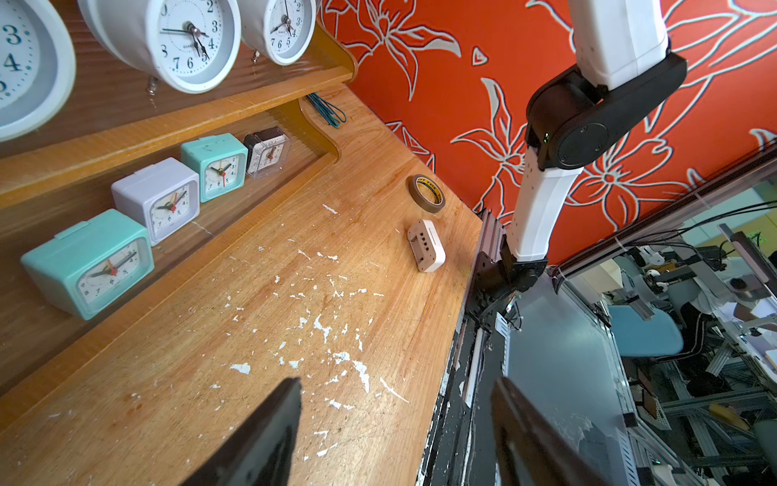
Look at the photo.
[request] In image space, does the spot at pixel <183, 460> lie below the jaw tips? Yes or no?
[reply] yes
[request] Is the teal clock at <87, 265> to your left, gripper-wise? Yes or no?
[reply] yes
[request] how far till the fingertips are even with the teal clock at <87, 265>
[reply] 100 millimeters
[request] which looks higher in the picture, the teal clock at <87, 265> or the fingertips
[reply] the teal clock at <87, 265>
